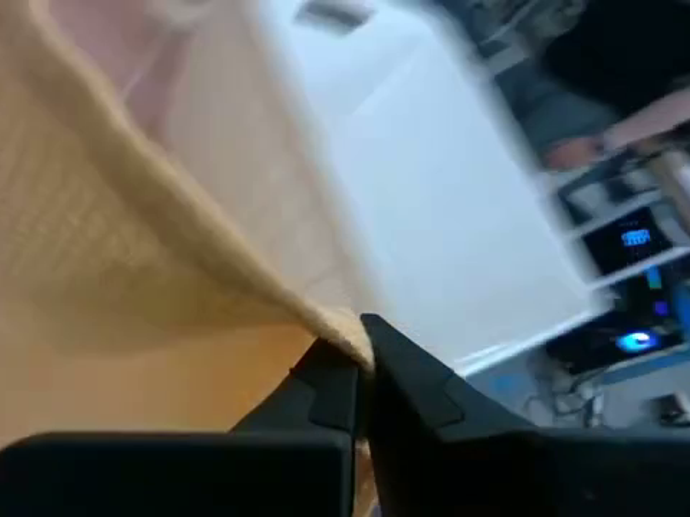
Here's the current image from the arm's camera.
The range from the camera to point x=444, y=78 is 52 centimeters.
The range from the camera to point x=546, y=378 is 218 centimeters.
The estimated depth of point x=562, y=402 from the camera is 218 centimeters.
